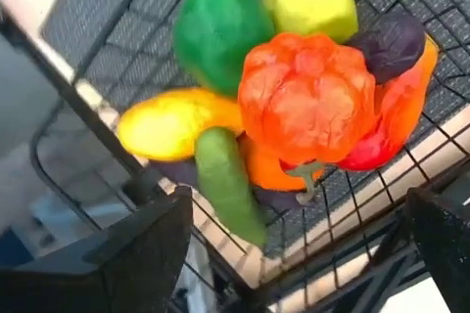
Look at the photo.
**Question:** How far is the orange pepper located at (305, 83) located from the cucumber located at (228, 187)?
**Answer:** 10.4 cm

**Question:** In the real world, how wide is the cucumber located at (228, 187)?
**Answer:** 3.3 cm

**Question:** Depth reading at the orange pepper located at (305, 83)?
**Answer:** 16.1 cm

